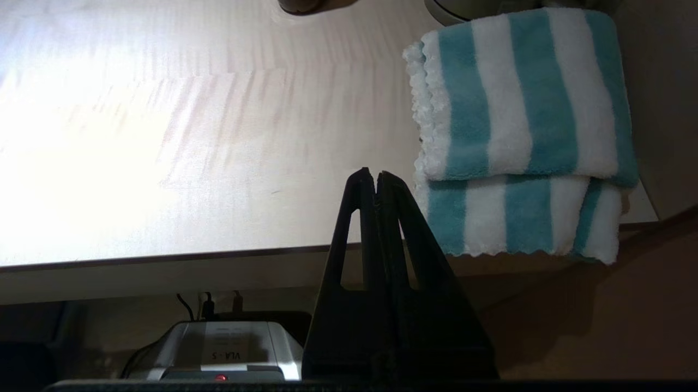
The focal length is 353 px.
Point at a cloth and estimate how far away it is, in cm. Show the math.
Location: (518, 136)
Edges: (420, 148), (631, 131)
Size in the image = √((631 - 420)² + (148 - 131)²) = 212 px
Physical size ≈ 15.4 cm
Depth = focal length × physical size / size in the image = 353 × 15.4 / 212 = 25.6 cm
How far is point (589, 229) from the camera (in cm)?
25.8
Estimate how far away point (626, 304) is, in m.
0.362
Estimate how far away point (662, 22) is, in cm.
26.4
